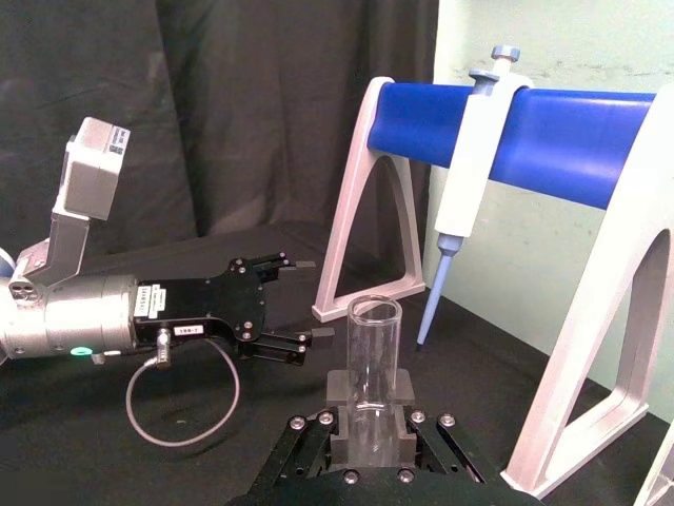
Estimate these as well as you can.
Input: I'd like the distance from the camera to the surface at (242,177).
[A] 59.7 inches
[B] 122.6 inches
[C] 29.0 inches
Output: [C]
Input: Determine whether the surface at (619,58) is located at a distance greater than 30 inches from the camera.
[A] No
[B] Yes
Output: [A]
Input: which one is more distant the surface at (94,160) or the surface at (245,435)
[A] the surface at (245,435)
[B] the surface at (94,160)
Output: [A]
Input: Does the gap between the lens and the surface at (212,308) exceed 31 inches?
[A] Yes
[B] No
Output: [B]
